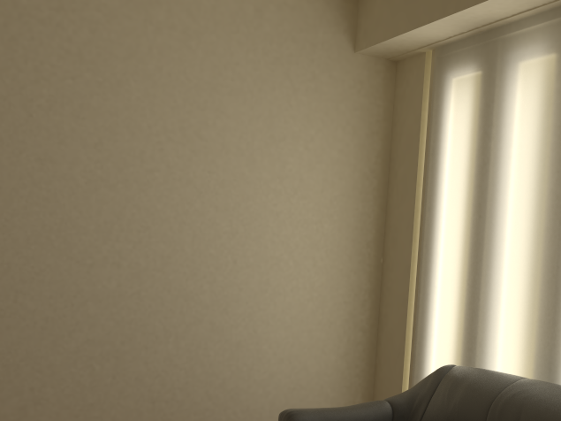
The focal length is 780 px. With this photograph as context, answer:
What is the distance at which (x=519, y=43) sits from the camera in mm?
3814

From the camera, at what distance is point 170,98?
14.6 feet

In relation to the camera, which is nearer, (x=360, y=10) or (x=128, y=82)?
(x=128, y=82)

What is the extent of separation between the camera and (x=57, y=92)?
424 centimetres

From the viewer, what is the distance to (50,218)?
422cm

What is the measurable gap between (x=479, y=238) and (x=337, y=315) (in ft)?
3.94

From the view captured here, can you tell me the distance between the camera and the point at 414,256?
183 inches

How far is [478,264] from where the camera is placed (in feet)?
13.1

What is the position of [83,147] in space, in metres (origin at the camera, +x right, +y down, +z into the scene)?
(-1.04, -0.33, 4.28)

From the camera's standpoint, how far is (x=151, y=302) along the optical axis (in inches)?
174

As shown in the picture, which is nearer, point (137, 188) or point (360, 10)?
point (137, 188)

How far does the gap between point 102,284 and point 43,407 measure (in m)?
0.71

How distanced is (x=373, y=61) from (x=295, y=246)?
126cm

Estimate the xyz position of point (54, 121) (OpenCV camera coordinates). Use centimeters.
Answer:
(-118, -46, 423)

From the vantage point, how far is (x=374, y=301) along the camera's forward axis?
4.94 m

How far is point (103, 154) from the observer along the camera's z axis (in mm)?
4321

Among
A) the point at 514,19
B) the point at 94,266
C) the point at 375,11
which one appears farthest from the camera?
the point at 375,11

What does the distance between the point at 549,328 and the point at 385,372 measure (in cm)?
155

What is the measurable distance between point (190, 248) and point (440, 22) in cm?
184

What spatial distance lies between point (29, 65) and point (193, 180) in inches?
40.6

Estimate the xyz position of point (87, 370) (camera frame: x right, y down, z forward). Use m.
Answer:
(-1.04, 0.86, 4.28)

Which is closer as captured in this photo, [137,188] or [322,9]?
[137,188]

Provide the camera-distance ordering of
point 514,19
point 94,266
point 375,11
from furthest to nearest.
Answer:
point 375,11, point 94,266, point 514,19
